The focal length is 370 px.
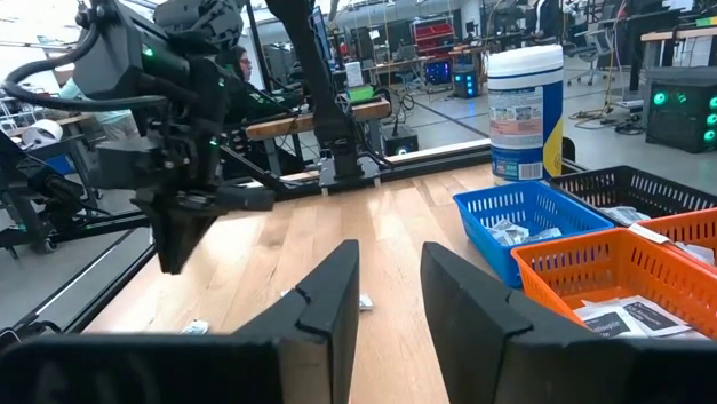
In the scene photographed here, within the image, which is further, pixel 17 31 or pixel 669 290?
pixel 17 31

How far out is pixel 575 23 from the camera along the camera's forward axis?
13.232 feet

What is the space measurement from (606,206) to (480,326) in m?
0.554

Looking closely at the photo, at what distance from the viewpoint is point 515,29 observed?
4.102 metres

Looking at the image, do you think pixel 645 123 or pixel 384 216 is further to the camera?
pixel 645 123

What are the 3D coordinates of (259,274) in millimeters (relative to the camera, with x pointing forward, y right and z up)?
(507, -137, -99)

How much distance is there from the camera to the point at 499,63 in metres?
0.546

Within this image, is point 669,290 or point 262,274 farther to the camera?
point 262,274

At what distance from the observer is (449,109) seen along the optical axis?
409.0 centimetres

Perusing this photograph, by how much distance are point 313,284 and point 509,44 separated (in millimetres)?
4661

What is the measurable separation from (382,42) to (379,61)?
20.5 centimetres

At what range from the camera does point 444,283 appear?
0.084 meters

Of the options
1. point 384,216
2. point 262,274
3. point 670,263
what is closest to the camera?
point 670,263

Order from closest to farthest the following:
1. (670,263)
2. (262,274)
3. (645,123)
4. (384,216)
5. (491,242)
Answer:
(670,263)
(491,242)
(262,274)
(384,216)
(645,123)

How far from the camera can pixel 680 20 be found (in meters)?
2.825

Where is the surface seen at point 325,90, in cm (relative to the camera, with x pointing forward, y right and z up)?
(66.3, -6.0, 19.8)

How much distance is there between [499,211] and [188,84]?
1.331 ft

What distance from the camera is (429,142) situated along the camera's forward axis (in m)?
3.038

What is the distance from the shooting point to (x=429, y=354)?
327 mm

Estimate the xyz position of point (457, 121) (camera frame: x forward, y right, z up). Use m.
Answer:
(3.598, 0.963, 0.776)

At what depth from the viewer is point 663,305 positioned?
1.037 ft

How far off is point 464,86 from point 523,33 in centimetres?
81.2

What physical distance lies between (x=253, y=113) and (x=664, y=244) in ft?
5.292
